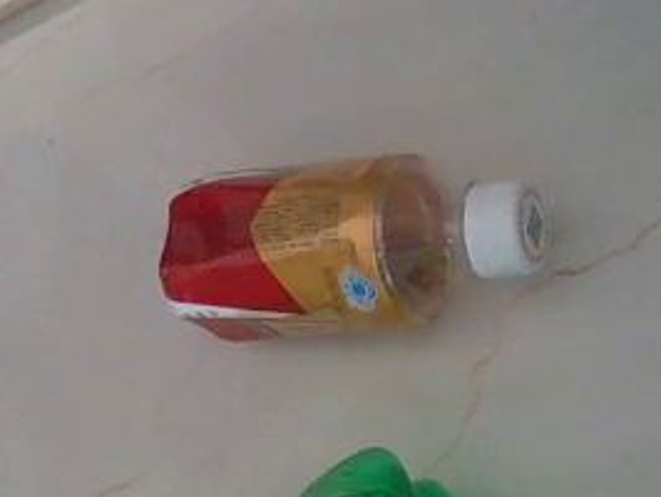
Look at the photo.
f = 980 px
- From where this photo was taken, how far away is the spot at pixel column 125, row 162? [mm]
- 476 millimetres
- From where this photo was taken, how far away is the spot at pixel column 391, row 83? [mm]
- 405 millimetres
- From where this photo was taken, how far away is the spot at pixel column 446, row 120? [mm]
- 383 millimetres
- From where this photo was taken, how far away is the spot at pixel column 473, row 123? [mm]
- 376 millimetres
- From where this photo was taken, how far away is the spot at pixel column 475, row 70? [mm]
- 384 millimetres
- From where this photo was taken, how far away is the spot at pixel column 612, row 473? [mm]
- 300 millimetres
